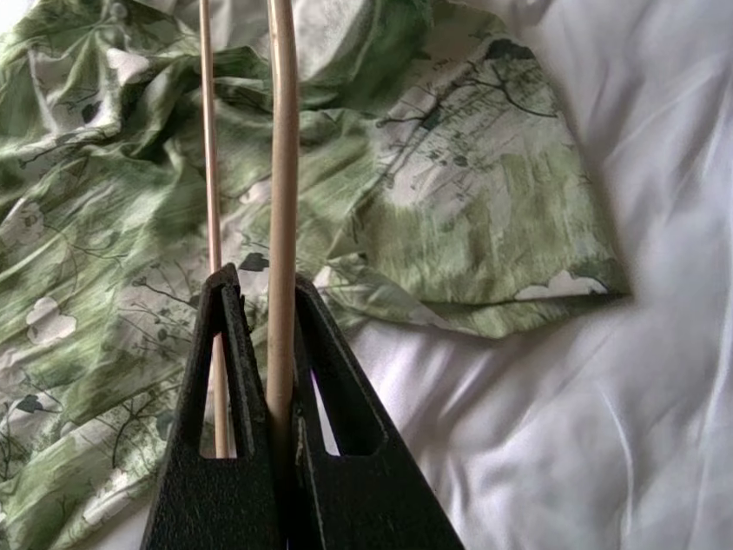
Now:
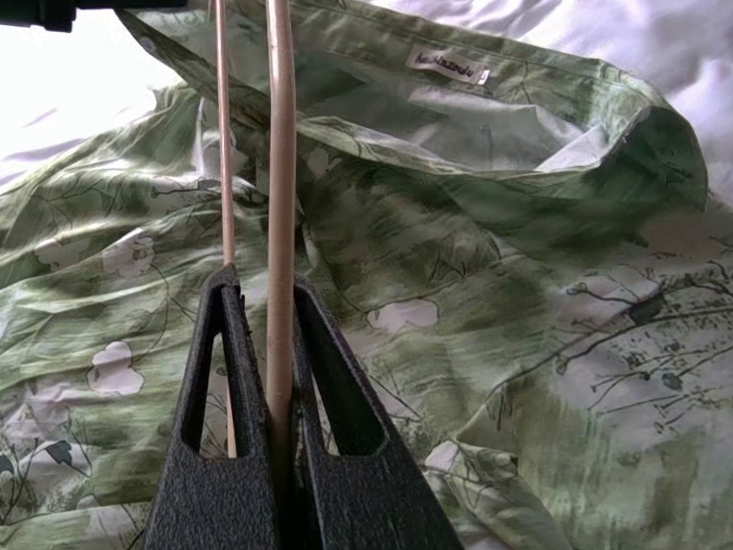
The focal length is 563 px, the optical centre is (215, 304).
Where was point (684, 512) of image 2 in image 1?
[490, 247]
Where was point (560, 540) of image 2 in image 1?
[409, 298]
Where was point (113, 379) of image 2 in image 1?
[50, 329]
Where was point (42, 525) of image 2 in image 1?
[38, 463]
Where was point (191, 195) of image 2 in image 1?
[54, 154]
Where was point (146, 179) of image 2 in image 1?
[10, 154]
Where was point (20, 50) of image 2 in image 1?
out of view
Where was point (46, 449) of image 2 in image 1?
[17, 407]
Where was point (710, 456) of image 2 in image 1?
[494, 201]
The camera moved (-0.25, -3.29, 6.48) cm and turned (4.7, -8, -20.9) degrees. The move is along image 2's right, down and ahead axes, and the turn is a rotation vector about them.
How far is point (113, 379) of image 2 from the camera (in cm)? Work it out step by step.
Same point in image 1: (50, 329)
Lens distortion: small
Without the rotation = (50, 329) rotated by (-4.7, 8, 20.9) degrees = (124, 328)
Disparity in y = 328 - 379 = -51 px
Pixels from centre = 328 - 304 = 24 px
Depth = (focal length * move down - pixels from centre * move ahead) / disparity = (563 * (-3.29) - 24 * 6.48) / (-51) = (-1852.27 - 155.52) / (-51) = -2007.79 / (-51) = 39.4 cm
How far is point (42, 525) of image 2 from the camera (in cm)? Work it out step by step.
Same point in image 1: (38, 463)
Lens distortion: small
Without the rotation = (38, 463) rotated by (-4.7, 8, 20.9) degrees = (65, 447)
Disparity in y = 447 - 525 = -78 px
Pixels from centre = 447 - 304 = 143 px
Depth = (focal length * move down - pixels from centre * move ahead) / disparity = (563 * (-3.29) - 143 * 6.48) / (-78) = (-1852.27 - 926.64) / (-78) = -2778.91 / (-78) = 35.6 cm
